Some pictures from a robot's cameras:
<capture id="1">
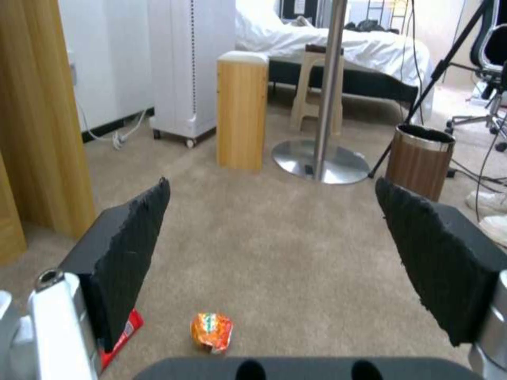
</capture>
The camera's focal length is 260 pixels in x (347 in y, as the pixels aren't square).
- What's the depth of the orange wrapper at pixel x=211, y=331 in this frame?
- 22.3 in
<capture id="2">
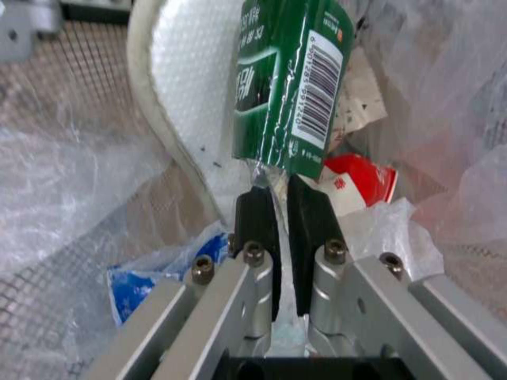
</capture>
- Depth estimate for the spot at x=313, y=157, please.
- 4.9 in
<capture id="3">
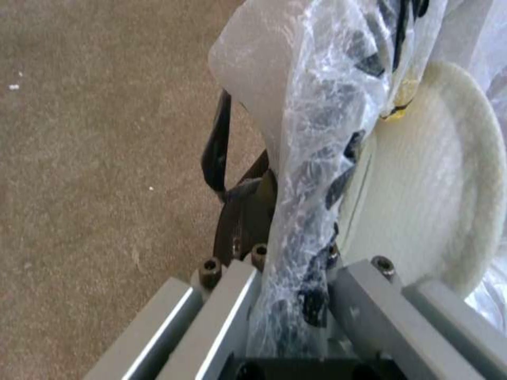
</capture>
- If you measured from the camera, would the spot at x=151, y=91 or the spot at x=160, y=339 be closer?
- the spot at x=160, y=339
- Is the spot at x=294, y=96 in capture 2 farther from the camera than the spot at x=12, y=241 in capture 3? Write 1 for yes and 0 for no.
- 0
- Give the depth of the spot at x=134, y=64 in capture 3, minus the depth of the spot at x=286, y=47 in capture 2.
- 13.4 in
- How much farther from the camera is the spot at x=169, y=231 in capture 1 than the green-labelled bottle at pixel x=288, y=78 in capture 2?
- 31.2 in
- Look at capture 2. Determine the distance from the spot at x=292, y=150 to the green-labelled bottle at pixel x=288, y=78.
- 0.9 in
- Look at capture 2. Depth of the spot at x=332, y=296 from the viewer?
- 3.5 in
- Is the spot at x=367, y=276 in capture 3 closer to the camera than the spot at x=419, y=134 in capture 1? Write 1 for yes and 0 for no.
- 1
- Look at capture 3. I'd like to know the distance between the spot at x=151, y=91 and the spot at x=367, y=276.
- 17.2 in
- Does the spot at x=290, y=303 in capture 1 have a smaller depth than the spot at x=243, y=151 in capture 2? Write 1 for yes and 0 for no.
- 0
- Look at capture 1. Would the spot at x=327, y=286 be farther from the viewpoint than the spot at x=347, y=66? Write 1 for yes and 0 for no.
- 0
